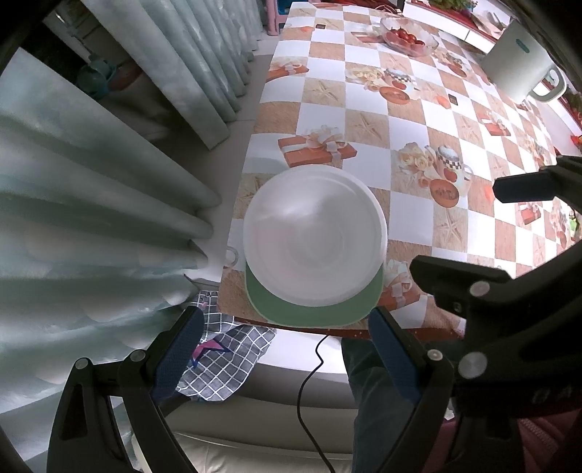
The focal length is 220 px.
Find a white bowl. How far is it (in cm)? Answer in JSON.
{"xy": [315, 237], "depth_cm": 22.0}
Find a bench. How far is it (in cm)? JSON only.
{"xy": [267, 421], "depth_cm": 50.3}
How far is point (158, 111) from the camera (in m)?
0.88
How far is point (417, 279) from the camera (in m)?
0.08
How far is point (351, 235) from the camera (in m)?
0.21
